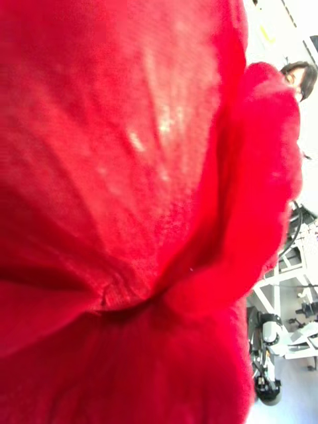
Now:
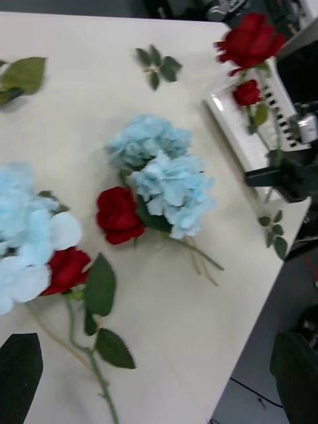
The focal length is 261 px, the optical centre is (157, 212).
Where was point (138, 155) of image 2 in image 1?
out of view
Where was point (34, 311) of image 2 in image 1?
out of view
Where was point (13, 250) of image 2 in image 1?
out of view
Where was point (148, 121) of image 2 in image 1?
out of view
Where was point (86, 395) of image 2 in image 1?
out of view
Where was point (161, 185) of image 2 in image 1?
out of view
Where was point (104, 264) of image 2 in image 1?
out of view
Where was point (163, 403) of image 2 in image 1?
out of view
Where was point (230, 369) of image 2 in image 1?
out of view
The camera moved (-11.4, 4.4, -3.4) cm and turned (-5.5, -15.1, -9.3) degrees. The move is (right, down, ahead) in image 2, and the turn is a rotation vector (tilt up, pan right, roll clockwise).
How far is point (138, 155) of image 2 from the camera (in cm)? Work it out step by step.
In image 1: out of view, so can't triangulate
Estimated depth ≈ 42.6 cm
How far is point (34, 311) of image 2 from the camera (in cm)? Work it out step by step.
In image 1: out of view, so can't triangulate
Estimated depth ≈ 31.1 cm
